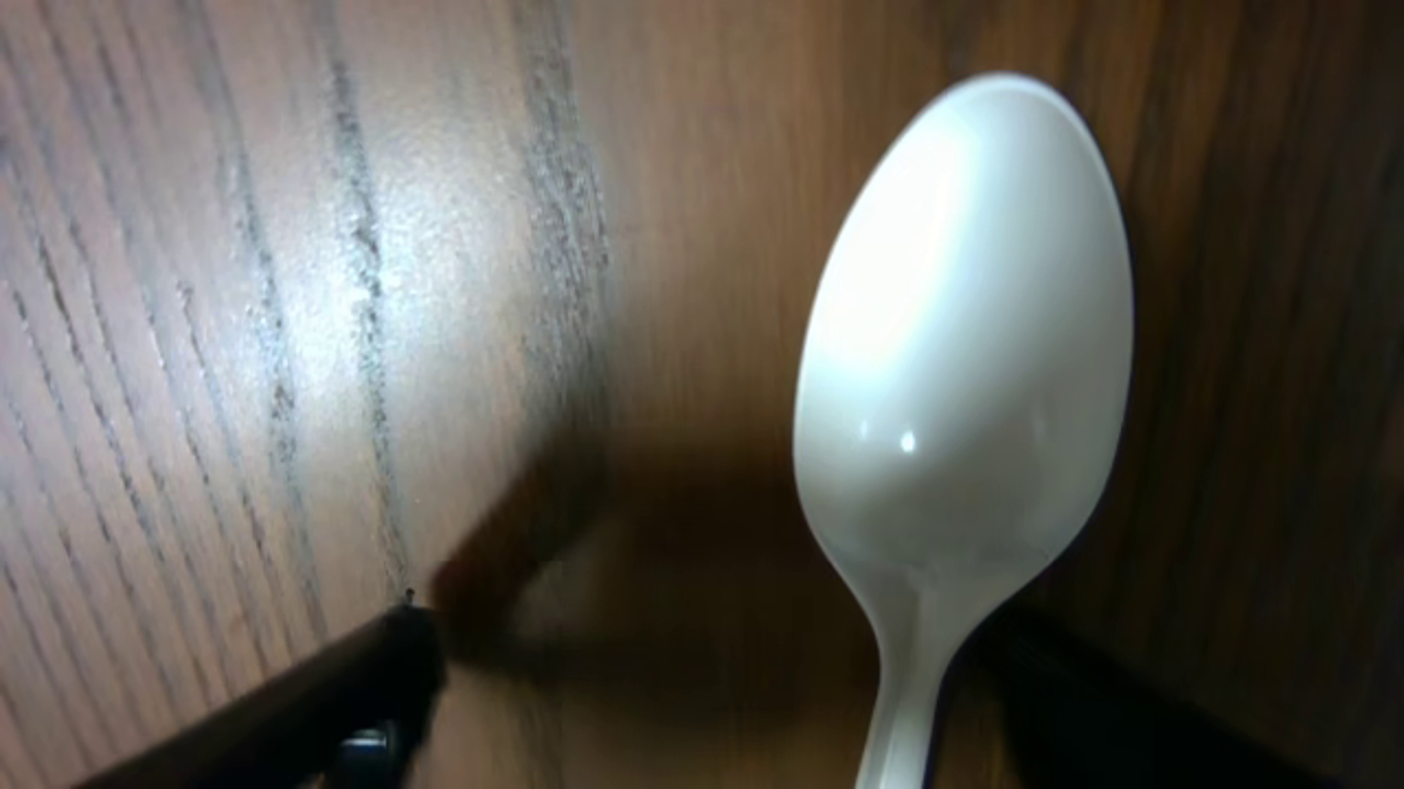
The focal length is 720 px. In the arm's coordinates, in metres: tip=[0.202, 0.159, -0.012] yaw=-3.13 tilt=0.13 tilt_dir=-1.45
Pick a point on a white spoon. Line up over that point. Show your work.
White spoon: at (968, 340)
Spot straight below the gripper: (700, 636)
Error right in the picture ≈ 0.030 m
Error up in the picture ≈ 0.043 m
Picture right, in the arm's axes = (cos(yaw), sin(yaw)) = (cos(-3.13), sin(-3.13)) = (-1.000, -0.012)
Picture up, in the arm's axes = (-sin(yaw), cos(yaw)) = (0.012, -1.000)
Move = error right · picture right + error up · picture up = 0.030 · (-1.000, -0.012) + 0.043 · (0.012, -1.000) = (-0.029, -0.043) m
New position = tip + move = (0.202, 0.159) + (-0.029, -0.043) = (0.173, 0.116) m
Distance to move = √((-0.029)² + (-0.043)²) = 0.052 m
Lined up before moving (within 0.02 m)? 0.052 ≥ 0.02, so no
